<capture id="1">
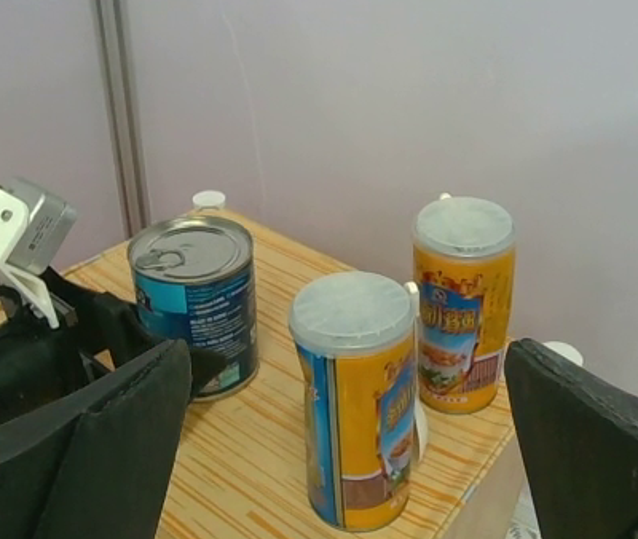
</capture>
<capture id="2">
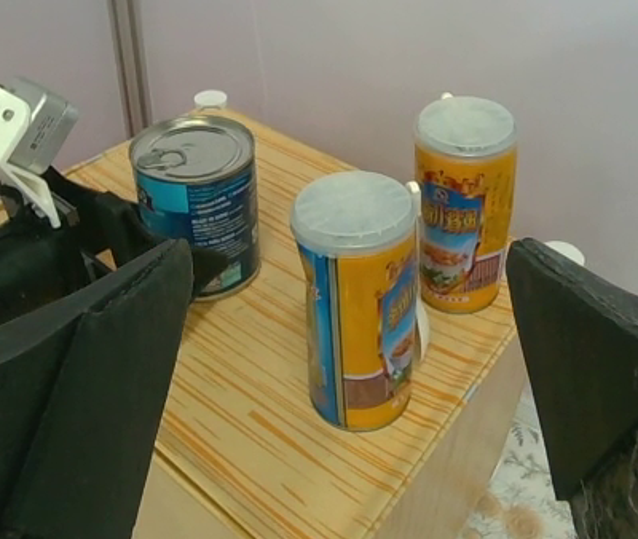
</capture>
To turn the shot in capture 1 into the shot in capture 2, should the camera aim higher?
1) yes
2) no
2

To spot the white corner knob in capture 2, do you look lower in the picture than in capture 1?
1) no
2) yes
1

